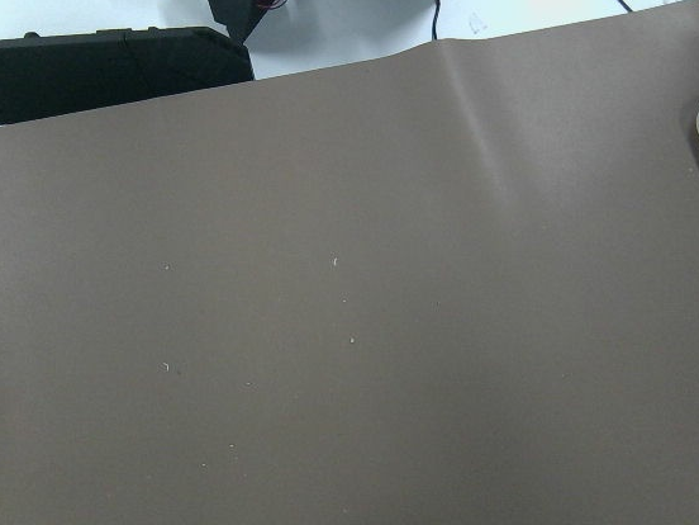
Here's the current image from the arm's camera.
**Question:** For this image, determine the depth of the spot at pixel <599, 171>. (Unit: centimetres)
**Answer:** 54.6 cm

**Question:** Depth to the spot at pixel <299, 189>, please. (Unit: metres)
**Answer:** 0.542 m

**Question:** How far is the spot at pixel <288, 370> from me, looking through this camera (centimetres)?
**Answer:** 48.8 cm

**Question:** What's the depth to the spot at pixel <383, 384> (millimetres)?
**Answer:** 484 mm

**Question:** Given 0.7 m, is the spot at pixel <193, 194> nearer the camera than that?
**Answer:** yes

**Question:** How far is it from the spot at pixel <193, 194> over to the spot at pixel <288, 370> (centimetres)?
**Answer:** 18.5 cm

